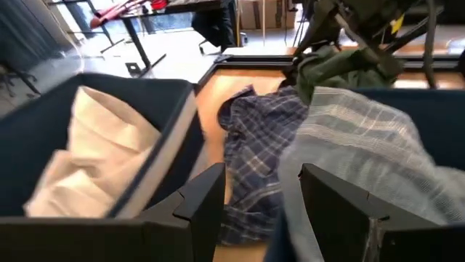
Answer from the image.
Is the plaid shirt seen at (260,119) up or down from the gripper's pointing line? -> Down
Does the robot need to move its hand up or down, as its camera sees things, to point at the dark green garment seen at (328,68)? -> Up
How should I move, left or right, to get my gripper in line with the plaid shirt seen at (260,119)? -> Right
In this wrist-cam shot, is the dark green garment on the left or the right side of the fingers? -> Right
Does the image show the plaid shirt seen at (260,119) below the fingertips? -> No
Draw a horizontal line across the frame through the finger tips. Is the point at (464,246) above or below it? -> Below
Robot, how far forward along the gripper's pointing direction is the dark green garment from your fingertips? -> About 0.319 metres
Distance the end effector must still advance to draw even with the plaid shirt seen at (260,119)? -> About 0.401 metres
